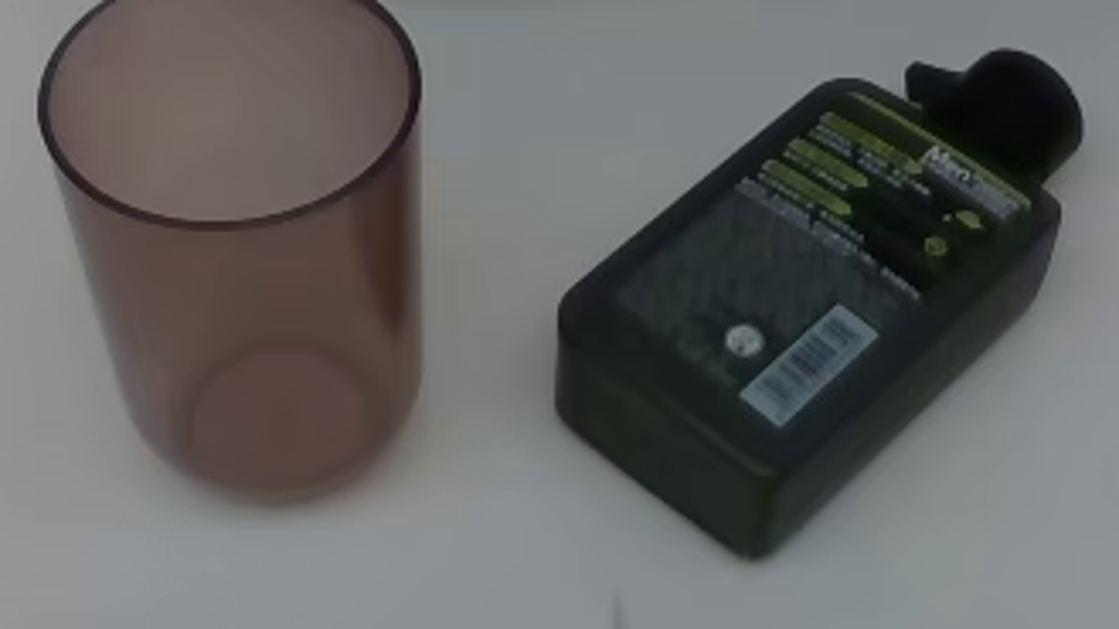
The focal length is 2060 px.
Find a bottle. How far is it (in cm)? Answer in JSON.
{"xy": [811, 304], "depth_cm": 43.2}
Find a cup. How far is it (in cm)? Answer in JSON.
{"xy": [236, 229], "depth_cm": 35.9}
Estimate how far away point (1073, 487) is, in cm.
45.0
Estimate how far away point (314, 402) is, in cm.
41.1
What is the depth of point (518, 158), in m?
0.505
